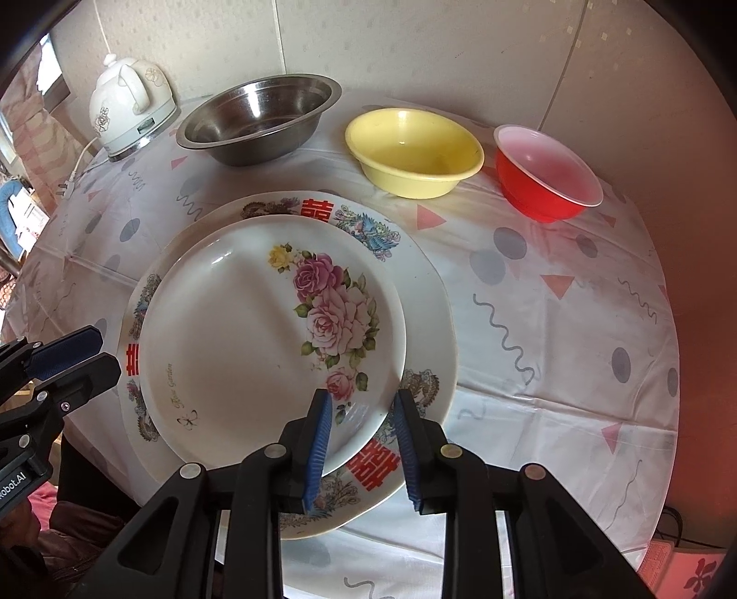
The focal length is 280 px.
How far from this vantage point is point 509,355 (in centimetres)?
16.8

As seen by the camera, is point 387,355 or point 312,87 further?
point 312,87

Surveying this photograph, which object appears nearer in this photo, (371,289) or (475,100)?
(371,289)

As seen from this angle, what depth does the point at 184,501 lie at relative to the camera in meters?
0.051

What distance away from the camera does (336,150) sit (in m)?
0.241

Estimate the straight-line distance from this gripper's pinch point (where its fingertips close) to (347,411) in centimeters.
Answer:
1.1

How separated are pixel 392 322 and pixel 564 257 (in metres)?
0.184

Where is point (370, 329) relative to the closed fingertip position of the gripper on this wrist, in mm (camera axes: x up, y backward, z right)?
(33, -14, 2)

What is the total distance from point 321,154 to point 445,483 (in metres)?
0.278

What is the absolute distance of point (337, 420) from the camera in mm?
130

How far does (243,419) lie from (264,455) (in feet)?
0.248

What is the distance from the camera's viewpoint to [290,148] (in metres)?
0.230

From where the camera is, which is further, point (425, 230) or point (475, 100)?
point (475, 100)

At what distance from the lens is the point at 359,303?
15.0 centimetres

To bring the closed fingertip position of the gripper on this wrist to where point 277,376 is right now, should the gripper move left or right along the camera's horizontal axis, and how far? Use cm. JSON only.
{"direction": "left", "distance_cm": 4.9}

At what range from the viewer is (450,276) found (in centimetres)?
18.9

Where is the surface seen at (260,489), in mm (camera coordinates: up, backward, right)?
(-43, -60, -27)

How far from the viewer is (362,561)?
121 millimetres

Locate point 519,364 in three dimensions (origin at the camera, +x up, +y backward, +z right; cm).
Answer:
(-2.8, -16.6, 10.4)

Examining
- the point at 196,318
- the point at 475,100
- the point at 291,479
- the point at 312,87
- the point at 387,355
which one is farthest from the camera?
the point at 475,100

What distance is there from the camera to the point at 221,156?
0.211 meters

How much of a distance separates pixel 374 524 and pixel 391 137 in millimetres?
303

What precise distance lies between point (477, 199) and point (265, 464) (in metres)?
0.246

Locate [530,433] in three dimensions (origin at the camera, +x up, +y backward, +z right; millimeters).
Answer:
(-72, -149, 108)

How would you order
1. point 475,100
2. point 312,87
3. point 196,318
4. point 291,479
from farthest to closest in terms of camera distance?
1. point 475,100
2. point 312,87
3. point 196,318
4. point 291,479

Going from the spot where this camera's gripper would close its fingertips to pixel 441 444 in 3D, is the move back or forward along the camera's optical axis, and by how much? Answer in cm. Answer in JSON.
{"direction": "back", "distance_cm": 4.7}

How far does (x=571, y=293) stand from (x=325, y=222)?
200 millimetres
